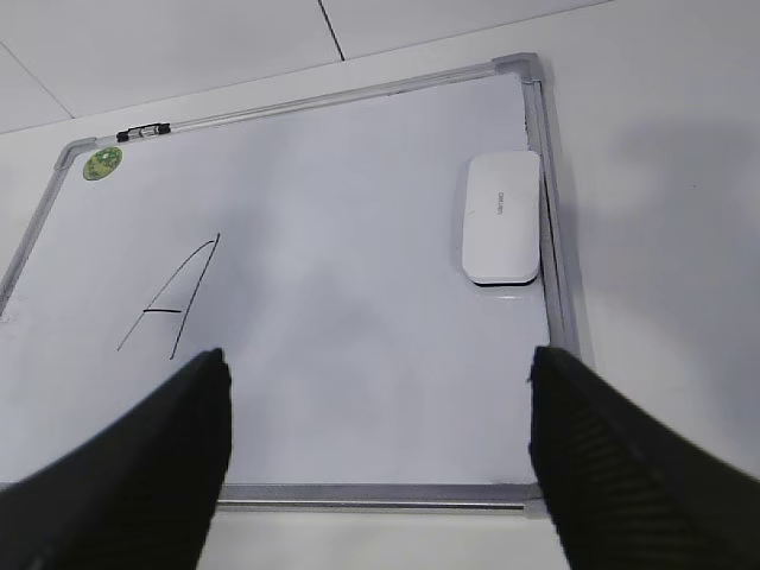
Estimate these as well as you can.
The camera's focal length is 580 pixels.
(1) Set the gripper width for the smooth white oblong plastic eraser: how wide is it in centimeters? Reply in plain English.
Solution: Roughly 6.1 centimeters.
